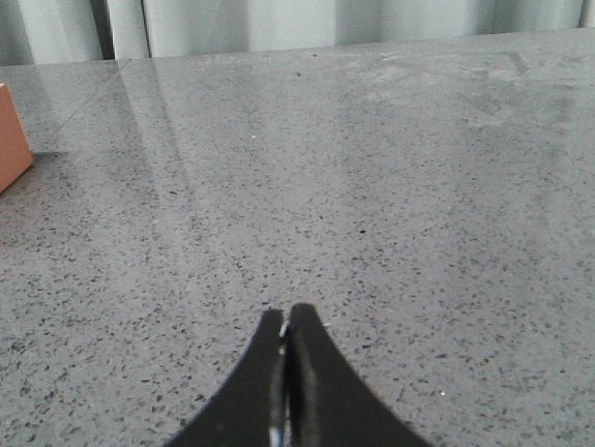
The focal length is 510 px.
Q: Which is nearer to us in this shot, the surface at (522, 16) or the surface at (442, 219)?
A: the surface at (442, 219)
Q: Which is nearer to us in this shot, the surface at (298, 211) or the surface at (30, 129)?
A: the surface at (298, 211)
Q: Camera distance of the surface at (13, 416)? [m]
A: 0.184 metres
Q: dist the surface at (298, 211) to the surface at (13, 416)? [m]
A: 0.168 metres
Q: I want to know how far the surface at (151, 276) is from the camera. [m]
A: 0.249 metres
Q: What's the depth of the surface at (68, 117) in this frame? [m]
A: 0.455 metres
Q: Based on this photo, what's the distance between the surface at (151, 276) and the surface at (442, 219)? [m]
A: 0.155 metres
